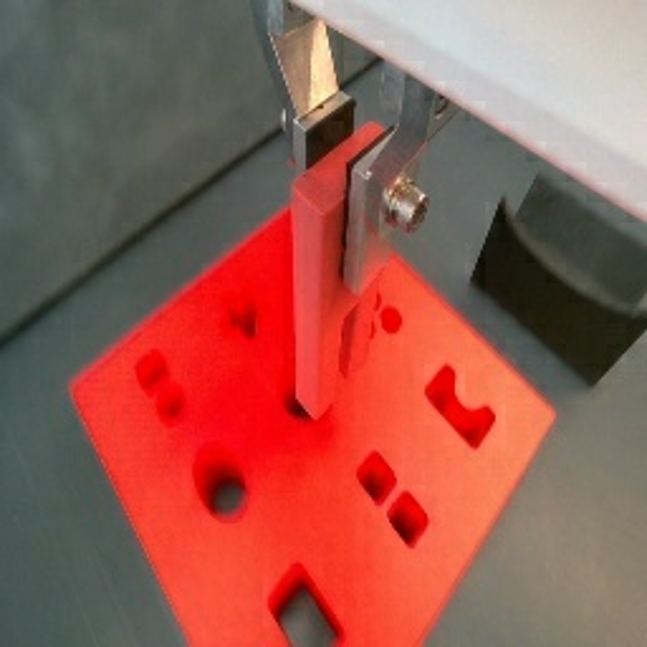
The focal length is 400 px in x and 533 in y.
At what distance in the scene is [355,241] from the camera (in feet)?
0.408

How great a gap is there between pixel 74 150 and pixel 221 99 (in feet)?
0.483

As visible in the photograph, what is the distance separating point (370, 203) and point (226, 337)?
0.188 m

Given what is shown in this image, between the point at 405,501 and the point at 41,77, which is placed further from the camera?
the point at 41,77

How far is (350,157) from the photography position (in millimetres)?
129

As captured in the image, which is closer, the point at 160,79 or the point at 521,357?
the point at 521,357

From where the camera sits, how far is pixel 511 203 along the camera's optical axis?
417 mm

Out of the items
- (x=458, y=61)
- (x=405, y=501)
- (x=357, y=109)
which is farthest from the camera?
(x=357, y=109)

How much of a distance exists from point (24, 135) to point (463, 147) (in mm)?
438

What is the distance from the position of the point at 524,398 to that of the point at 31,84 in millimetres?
428

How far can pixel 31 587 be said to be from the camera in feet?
0.840

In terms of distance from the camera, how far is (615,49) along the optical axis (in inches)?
2.26

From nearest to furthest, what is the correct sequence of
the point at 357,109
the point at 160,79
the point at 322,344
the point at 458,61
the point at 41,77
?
1. the point at 458,61
2. the point at 322,344
3. the point at 41,77
4. the point at 160,79
5. the point at 357,109

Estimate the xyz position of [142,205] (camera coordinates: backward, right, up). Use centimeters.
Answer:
(-38.6, -17.0, 8.8)

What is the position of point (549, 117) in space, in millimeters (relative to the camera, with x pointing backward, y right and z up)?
(-61, 37, 25)

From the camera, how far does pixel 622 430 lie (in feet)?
1.004

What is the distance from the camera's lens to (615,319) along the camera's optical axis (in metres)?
0.282

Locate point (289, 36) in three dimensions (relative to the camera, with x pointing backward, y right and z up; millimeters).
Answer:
(-111, -7, 61)

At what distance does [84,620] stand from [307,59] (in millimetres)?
279

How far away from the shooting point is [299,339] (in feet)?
0.541

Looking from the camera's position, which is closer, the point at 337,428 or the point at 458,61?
the point at 458,61

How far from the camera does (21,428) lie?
0.995 feet

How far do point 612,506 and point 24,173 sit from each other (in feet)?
1.649
